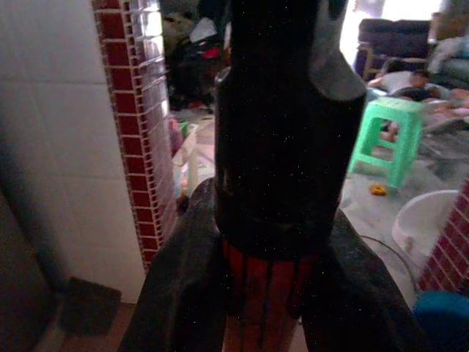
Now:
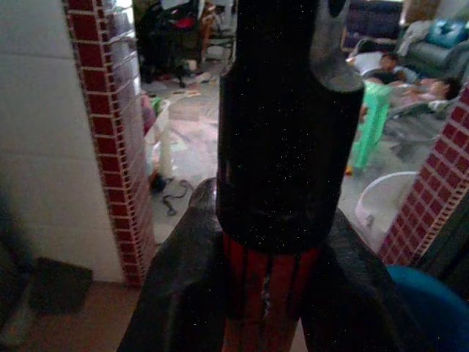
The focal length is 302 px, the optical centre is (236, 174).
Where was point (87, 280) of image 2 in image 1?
[115, 302]
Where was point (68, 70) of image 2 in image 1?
[101, 94]
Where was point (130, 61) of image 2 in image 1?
[159, 84]
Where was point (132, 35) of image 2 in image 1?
[160, 61]
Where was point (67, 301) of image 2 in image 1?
[95, 322]
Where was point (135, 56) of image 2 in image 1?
[163, 80]
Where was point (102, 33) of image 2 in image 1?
[132, 58]
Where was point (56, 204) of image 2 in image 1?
[87, 224]
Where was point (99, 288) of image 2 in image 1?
[126, 310]
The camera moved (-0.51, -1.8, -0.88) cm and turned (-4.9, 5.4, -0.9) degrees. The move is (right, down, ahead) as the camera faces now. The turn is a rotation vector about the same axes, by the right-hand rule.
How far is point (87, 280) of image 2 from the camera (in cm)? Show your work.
Same point in image 1: (115, 302)
Lens distortion: small
Corrected for the turn = (115, 302) rotated by (4.9, -5.4, 0.9) degrees = (83, 275)
Parallax in y = 275 − 280 = -5 px, too small to triangulate
Depth by eye ≈ 91.3 cm
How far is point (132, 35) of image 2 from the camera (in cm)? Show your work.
Same point in image 1: (160, 61)
Lens distortion: small
Corrected for the turn = (160, 61) rotated by (4.9, -5.4, 0.9) degrees = (127, 25)
Parallax in y = 25 − 35 = -10 px
Pixels from centre = 25 − 174 = -149 px
Depth = (focal length × move down − pixels from centre × move ahead) / parallax = (302 × (-1.8) − (-149) × (-0.88)) / (-10) = (-543.6 − 131.12) / (-10) = -674.72 / (-10) = 67.5 cm
